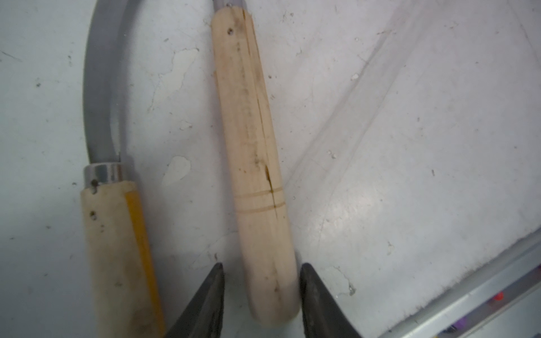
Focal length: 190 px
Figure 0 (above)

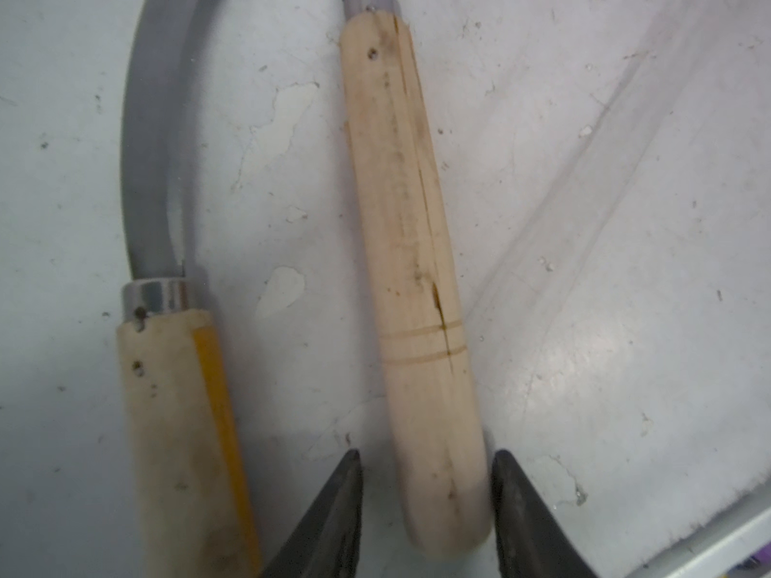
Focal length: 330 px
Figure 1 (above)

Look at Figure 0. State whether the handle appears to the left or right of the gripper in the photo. Left.
